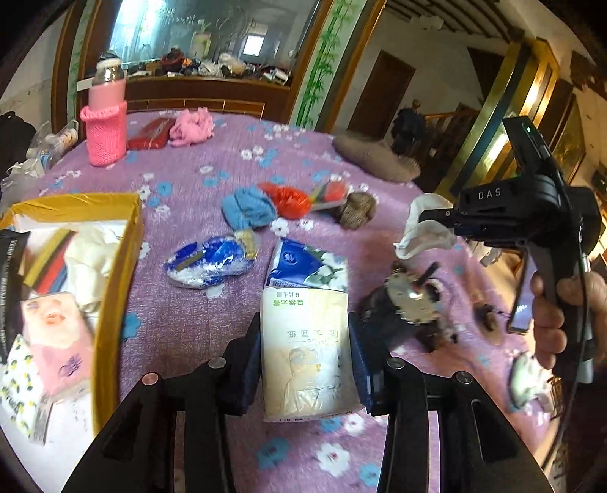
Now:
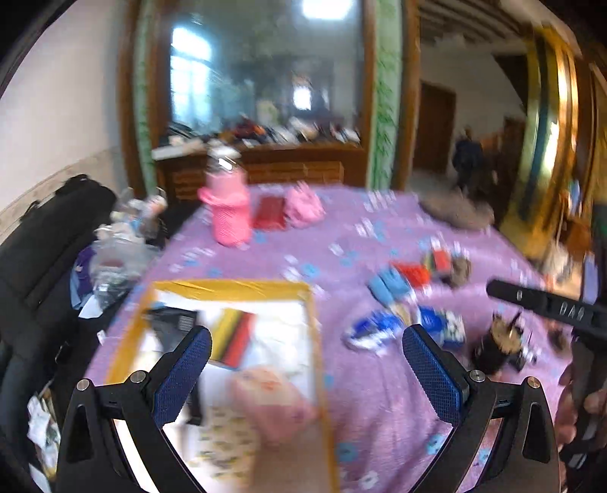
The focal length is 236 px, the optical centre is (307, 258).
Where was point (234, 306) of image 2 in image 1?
[69, 227]
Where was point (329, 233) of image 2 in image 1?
[207, 154]
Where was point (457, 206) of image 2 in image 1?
[376, 150]
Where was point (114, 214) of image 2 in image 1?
[29, 151]
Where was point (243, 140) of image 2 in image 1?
[167, 72]
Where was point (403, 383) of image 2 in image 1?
hidden
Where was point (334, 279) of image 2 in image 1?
[185, 199]
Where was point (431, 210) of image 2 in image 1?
[344, 149]
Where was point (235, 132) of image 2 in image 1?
[162, 62]
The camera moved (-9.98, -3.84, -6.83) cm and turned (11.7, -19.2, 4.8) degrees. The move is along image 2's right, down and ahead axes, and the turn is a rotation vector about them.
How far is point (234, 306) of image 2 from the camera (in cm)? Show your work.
In image 1: (69, 227)
Lens distortion: too large to triangulate
Depth by eye ≈ 29.5 cm
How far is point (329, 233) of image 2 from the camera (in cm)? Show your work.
In image 1: (207, 154)
Lens distortion: too large to triangulate
Depth by eye ≈ 48.2 cm
